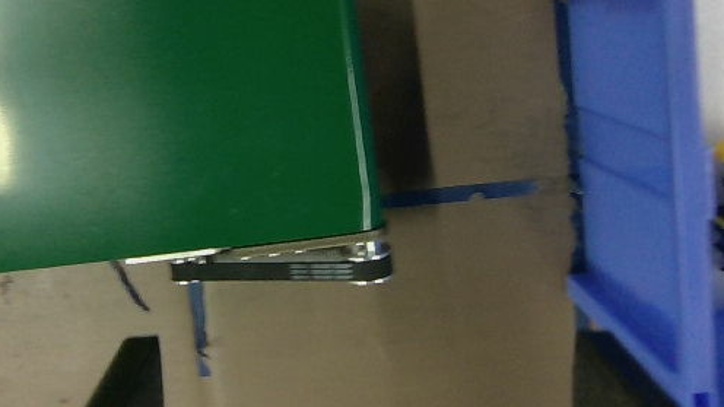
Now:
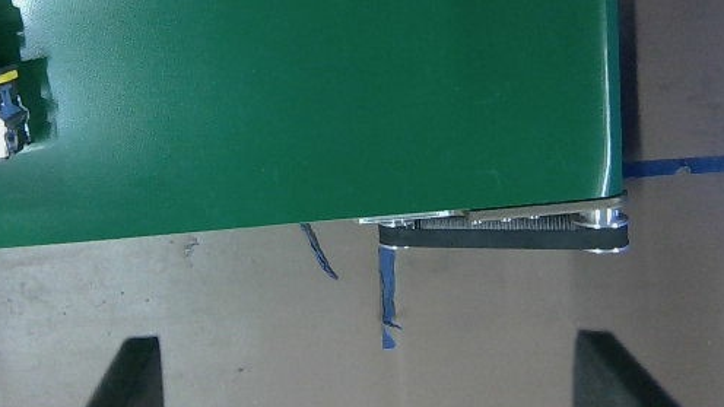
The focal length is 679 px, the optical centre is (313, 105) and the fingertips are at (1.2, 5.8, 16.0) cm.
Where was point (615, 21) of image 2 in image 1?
[363, 64]
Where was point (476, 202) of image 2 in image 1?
[229, 240]
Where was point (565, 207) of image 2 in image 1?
[326, 242]
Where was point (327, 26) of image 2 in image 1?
[74, 79]
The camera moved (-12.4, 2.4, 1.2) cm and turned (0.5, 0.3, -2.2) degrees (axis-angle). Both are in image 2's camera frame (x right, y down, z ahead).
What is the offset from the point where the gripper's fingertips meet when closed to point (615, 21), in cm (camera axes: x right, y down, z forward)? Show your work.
In image 1: (363, 64)
Lens distortion: small
With the camera's turn undone = (363, 64) rotated by (-0.5, -0.3, 2.2) degrees = (361, 72)
Disparity in x = 361 - 615 = -254 px
Pixels from centre = 361 - 313 = 48 px
Depth = (focal length × move right - pixels from centre × move ahead) / disparity = (679 × (-12.4) - 48 × 1.2) / (-254) = (-8419.6 - 57.6) / (-254) = -8477.2 / (-254) = 33.4 cm
Right of the camera = (x - centre x) × depth / focal length = (615 - 313) × 33.4 / 679 = 14.9 cm
Down from the camera = (y - centre y) × depth / focal length = (21 - 105) × 33.4 / 679 = -4.1 cm
Offset = (right, down, depth) - fingertips = (14.9, -4.1, 33.4) - (1.2, 5.8, 16.0) = (13.7, -9.9, 17.4) cm
If I closed now, would that point be between the fingertips? no
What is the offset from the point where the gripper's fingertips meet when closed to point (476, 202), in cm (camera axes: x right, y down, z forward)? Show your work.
In image 1: (229, 240)
Lens distortion: small
With the camera's turn undone = (229, 240) rotated by (-0.5, -0.3, 2.2) degrees = (220, 243)
Disparity in x = 220 - 476 = -256 px
Pixels from centre = 220 - 313 = -93 px
Depth = (focal length × move right - pixels from centre × move ahead) / disparity = (679 × (-12.4) - (-93) × 1.2) / (-256) = (-8419.6 - (-111.6)) / (-256) = -8308 / (-256) = 32.5 cm
Right of the camera = (x - centre x) × depth / focal length = (476 - 313) × 32.5 / 679 = 7.8 cm
Down from the camera = (y - centre y) × depth / focal length = (202 - 105) × 32.5 / 679 = 4.6 cm
Offset = (right, down, depth) - fingertips = (7.8, 4.6, 32.5) - (1.2, 5.8, 16.0) = (6.6, -1.2, 16.5) cm
If I closed now, would that point be between the fingertips? no
